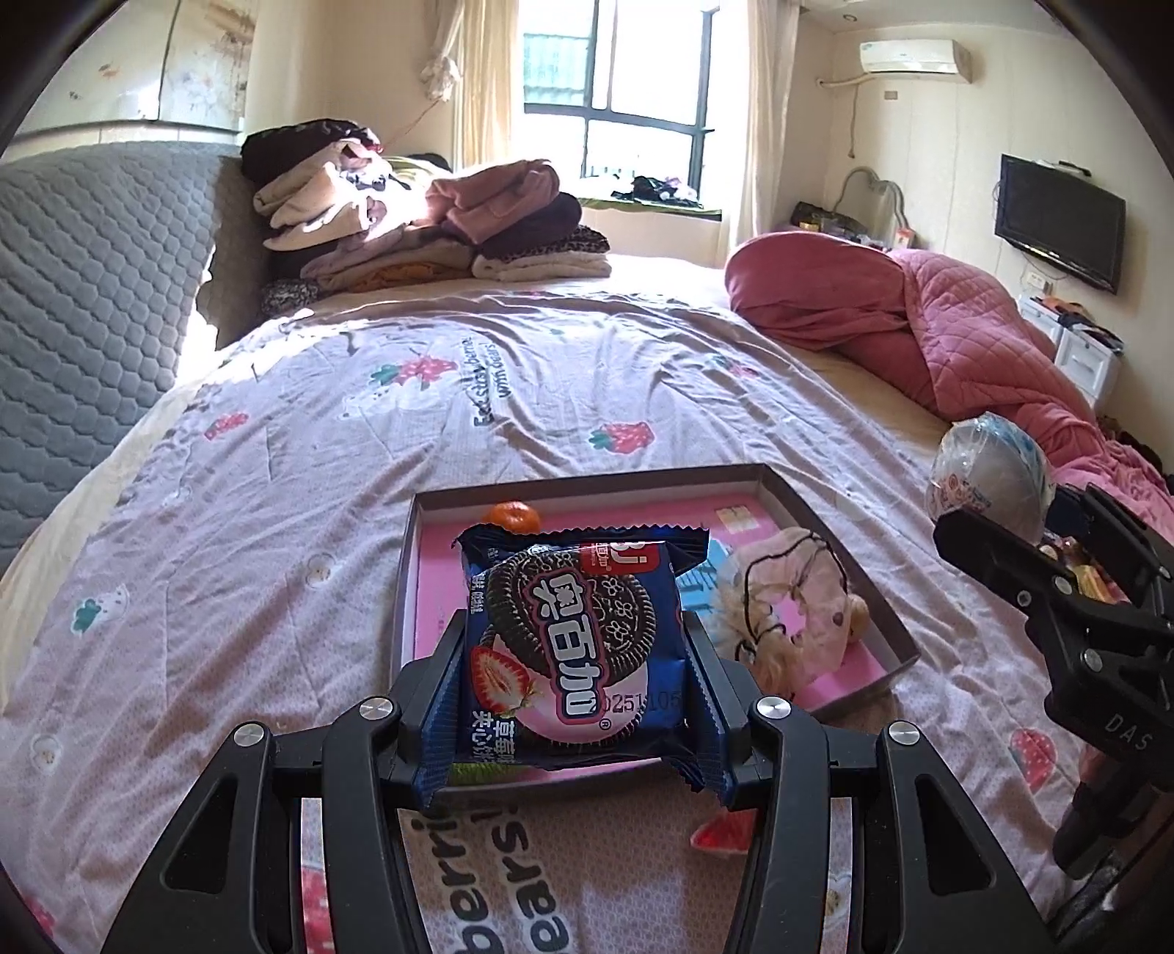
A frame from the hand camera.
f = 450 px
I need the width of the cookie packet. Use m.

~0.050 m

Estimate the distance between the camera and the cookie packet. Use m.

~0.094 m

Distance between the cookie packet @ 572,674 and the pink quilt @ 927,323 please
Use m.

~0.901 m

